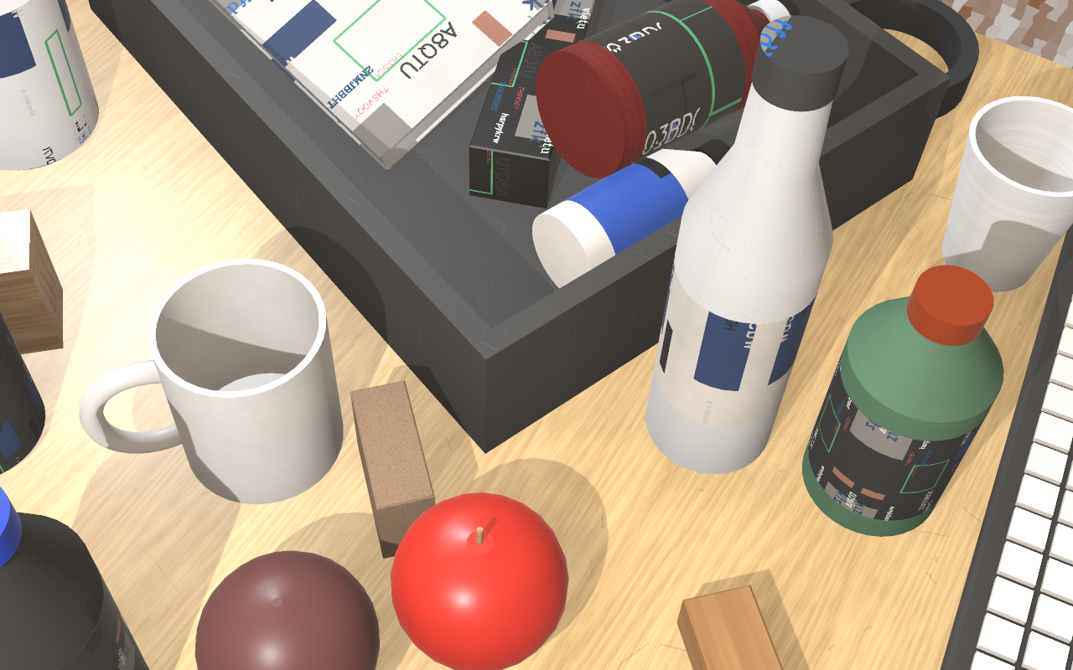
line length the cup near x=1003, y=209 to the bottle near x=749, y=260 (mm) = 200
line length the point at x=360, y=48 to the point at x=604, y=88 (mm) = 168
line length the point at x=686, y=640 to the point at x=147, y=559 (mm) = 237
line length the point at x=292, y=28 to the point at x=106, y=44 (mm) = 131
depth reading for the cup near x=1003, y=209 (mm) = 621
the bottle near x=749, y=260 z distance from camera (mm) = 486
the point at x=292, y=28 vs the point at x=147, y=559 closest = point at x=147, y=559
